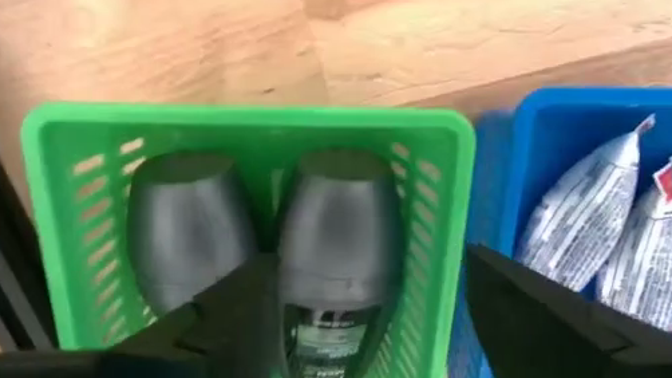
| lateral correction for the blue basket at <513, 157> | right |
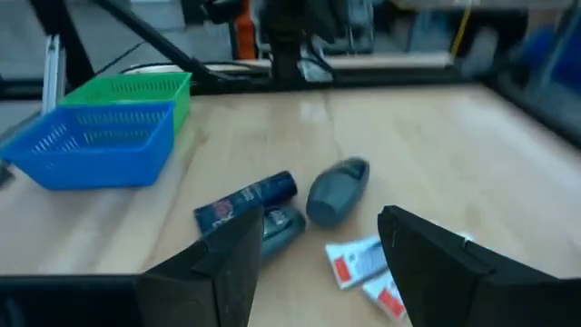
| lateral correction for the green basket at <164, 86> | left |
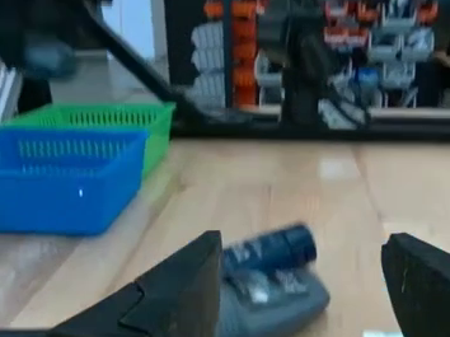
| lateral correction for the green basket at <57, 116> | left |
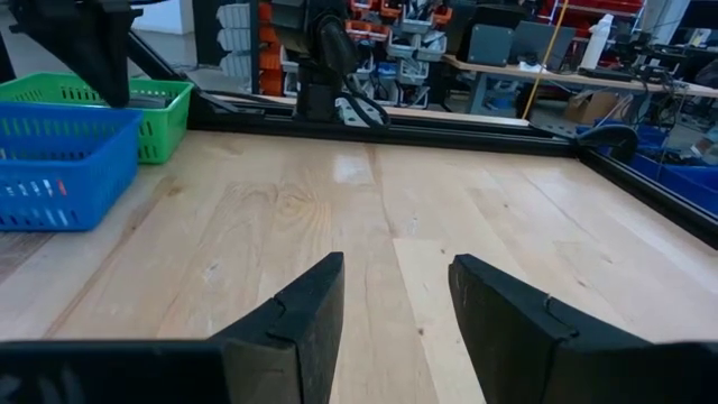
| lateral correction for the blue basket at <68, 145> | left |
